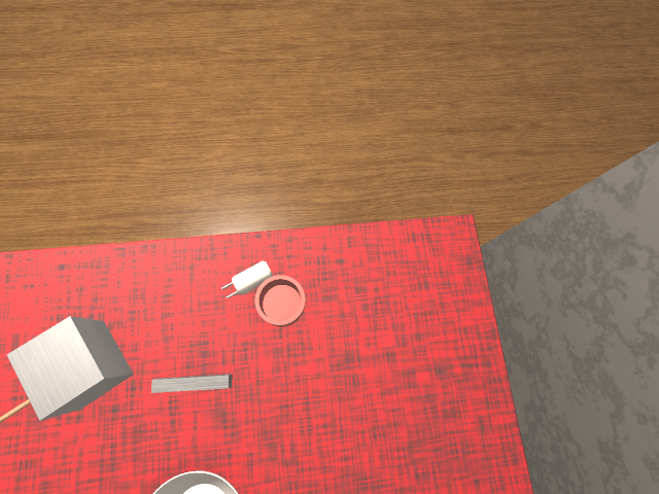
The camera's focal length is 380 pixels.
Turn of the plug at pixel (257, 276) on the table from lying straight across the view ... 30°
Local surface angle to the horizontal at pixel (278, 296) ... 0°
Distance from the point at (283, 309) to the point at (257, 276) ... 5 cm
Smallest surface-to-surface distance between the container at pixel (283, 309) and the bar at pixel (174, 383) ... 7 cm
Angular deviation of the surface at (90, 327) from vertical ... 0°
